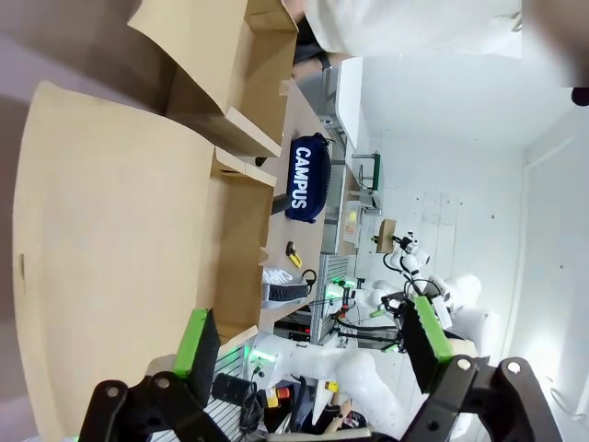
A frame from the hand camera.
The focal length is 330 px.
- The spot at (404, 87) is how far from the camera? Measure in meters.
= 2.570
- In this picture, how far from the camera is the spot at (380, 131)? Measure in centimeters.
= 342.9
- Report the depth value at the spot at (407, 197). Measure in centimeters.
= 334.7
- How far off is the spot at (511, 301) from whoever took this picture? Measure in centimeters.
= 286.7
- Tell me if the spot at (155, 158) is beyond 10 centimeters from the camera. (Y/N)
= Y.
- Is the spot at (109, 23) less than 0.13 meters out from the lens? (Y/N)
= N.
